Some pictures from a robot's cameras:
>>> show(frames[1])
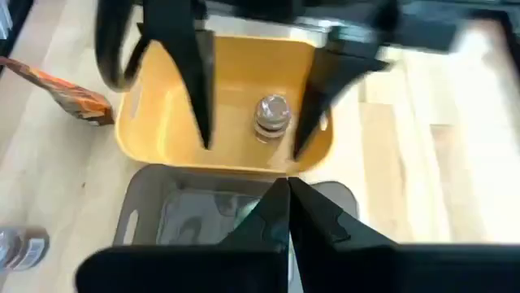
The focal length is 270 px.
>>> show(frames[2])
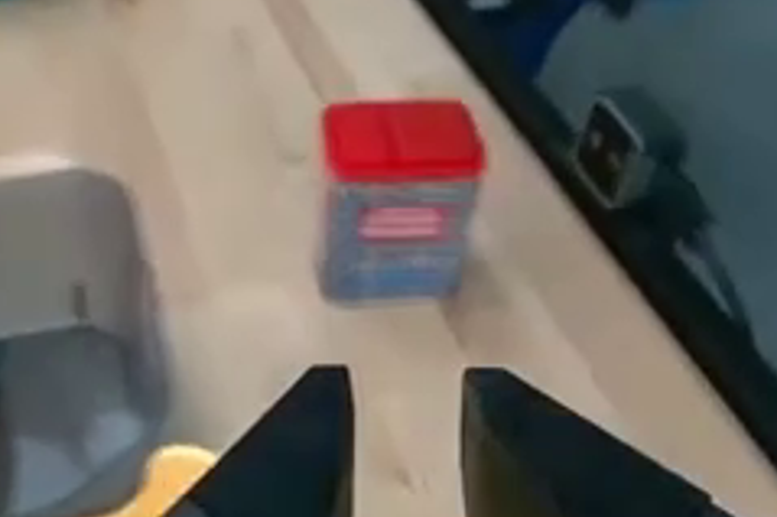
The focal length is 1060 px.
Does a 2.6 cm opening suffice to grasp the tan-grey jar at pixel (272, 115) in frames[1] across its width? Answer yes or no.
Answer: no
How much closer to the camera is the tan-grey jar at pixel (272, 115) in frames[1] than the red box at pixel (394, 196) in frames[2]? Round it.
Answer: 16 cm
